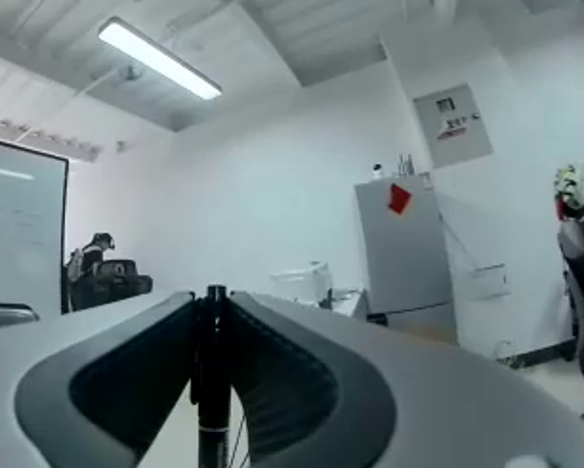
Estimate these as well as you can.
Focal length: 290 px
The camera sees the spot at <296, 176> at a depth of 269 cm.
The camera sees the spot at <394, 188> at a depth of 187 cm.
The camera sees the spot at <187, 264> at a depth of 313 cm.
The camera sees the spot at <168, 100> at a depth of 277 cm.
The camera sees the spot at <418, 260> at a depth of 185 cm.
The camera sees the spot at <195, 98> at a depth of 285 cm.
